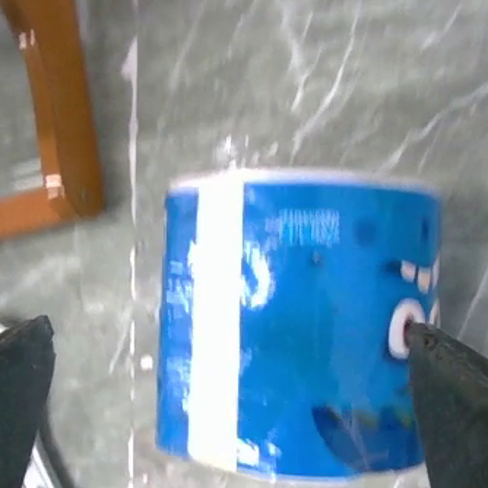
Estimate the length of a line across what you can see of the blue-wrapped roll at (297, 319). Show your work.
Actual size ≈ 10.0 cm
Edges: (287, 479), (307, 171)
Size in the image = √((307 − 287)² + (479 − 171)²) = 309 px
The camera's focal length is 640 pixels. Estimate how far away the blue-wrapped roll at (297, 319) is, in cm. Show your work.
Depth = focal length × actual size ÷ size in the image = 640 × 10.0 ÷ 309 = 20.7 cm
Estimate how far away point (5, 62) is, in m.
0.37
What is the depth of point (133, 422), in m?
0.34
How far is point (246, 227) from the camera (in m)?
0.21
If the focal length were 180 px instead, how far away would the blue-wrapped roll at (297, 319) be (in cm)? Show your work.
Depth = focal length × actual size ÷ size in the image = 180 × 10.0 ÷ 309 = 5.8 cm
